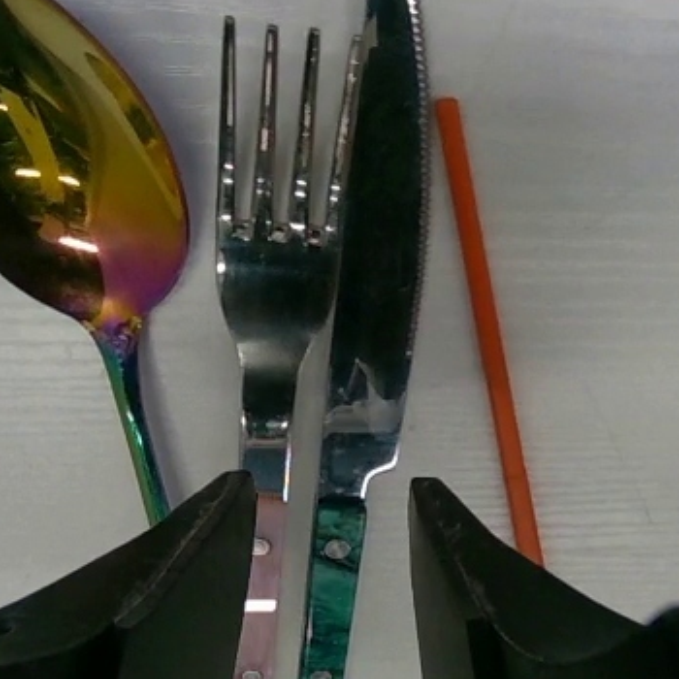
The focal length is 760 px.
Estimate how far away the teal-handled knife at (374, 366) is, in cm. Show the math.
Real span ~ 1.6 cm
Opposite edges: (330, 362), (408, 370)
Span in pixels = sqrt((408 - 330)**2 + (370 - 362)**2) = 78 px
Distance from the camera = focal length * real span / span in pixels = 760 * 1.6 / 78 = 15.6 cm
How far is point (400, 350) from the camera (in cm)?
16.0
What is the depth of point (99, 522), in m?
0.181
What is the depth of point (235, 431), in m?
0.171
